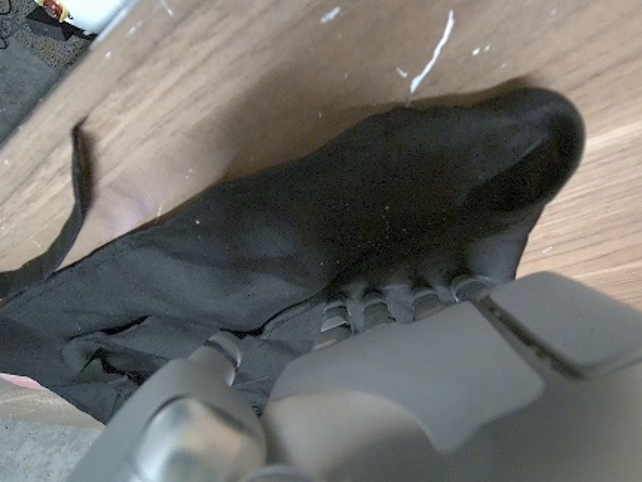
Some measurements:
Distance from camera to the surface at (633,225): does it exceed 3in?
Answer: Yes
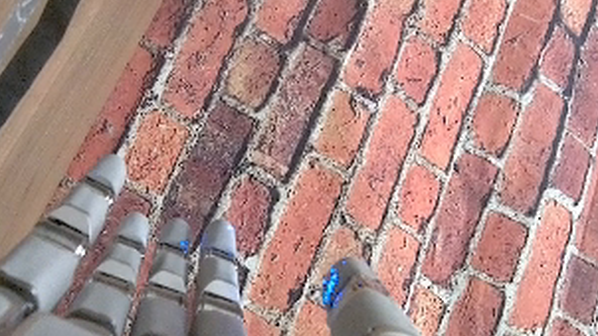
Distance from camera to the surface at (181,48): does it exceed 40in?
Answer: No
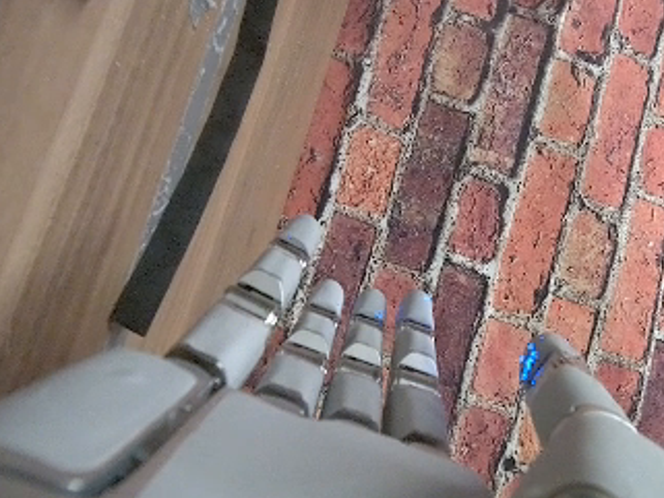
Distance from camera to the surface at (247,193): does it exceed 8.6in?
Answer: Yes
